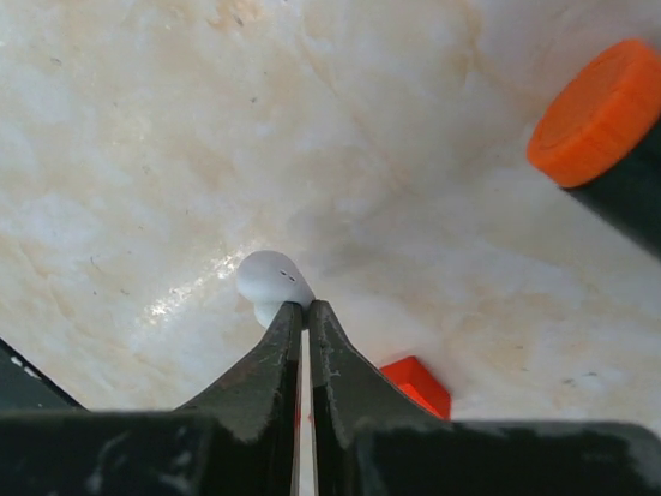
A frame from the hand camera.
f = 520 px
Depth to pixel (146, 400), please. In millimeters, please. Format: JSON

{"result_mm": 252}

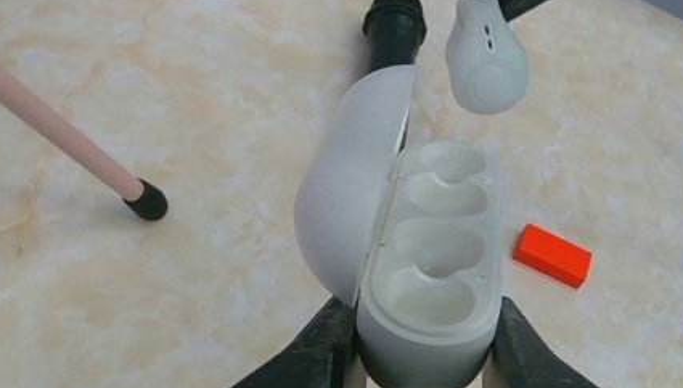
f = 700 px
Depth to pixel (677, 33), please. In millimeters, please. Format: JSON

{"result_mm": 678}

